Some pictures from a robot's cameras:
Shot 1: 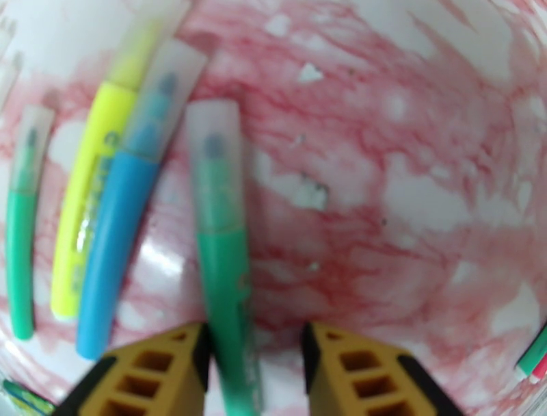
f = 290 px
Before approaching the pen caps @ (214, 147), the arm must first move 1.4cm left and 6.2cm up.
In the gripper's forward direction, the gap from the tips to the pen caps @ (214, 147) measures 1.6cm.
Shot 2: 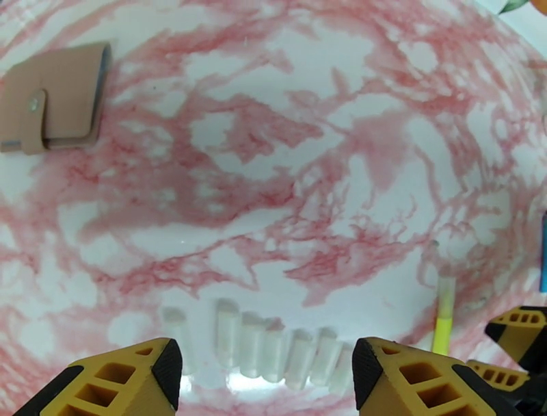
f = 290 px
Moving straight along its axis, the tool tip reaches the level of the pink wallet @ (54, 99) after 10.9cm.
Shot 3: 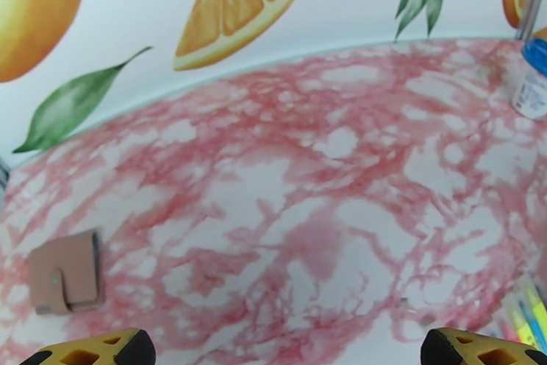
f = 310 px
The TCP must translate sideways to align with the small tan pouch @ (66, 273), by 22.1cm left.
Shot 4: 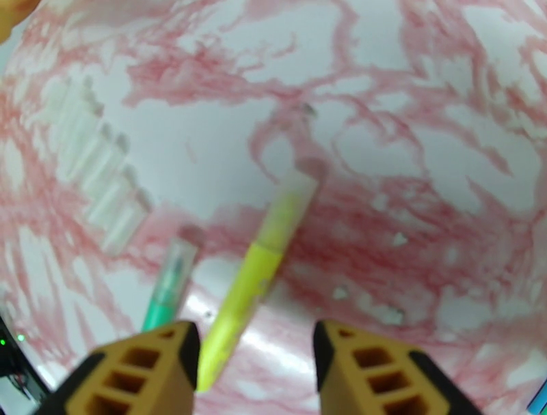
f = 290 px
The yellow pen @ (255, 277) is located 3.4cm from the end effector's fingertips.
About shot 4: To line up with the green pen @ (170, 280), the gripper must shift left.
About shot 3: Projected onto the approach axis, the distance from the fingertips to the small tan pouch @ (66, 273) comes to 12.4cm.
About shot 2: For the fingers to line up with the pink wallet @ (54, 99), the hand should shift 15.1cm left.
